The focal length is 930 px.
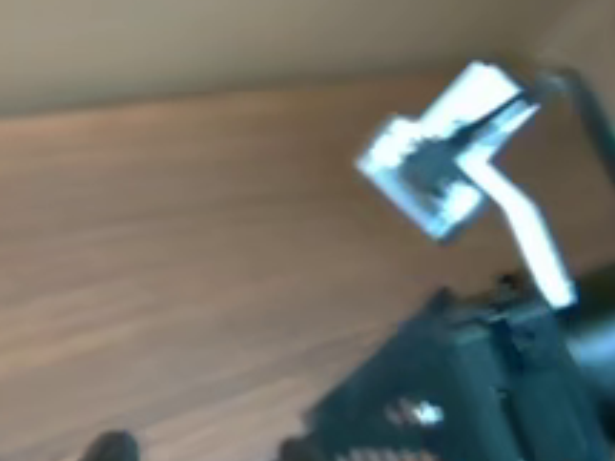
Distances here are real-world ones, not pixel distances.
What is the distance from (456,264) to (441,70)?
279 mm

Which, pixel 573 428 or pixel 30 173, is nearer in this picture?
pixel 573 428

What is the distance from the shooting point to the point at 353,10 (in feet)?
2.530

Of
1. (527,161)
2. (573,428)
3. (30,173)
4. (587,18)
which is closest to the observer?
(573,428)

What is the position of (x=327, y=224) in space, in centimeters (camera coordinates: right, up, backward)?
(1.3, 0.5, -69.4)

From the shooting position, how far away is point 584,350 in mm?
283

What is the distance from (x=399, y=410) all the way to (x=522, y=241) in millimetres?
65

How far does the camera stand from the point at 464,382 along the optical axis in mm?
253

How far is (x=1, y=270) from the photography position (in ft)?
1.709

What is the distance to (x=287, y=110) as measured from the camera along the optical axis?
2.510ft

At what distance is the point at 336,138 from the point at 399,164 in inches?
18.47

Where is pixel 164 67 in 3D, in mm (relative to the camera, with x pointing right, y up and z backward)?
(-107, 122, -678)

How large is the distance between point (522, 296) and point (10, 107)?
43.2cm

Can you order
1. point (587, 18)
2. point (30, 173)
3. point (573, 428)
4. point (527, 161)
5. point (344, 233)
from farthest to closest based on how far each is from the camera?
point (587, 18)
point (527, 161)
point (344, 233)
point (30, 173)
point (573, 428)

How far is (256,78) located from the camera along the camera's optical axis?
767 mm

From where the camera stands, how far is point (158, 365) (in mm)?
537

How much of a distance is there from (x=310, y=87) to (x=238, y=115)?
0.338 ft

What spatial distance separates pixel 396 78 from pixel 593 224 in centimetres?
22.6

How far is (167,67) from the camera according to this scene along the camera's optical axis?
680 millimetres

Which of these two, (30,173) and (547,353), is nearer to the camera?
(547,353)

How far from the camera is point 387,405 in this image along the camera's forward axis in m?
0.268

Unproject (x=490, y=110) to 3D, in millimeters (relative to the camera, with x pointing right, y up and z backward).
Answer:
(57, 39, -299)
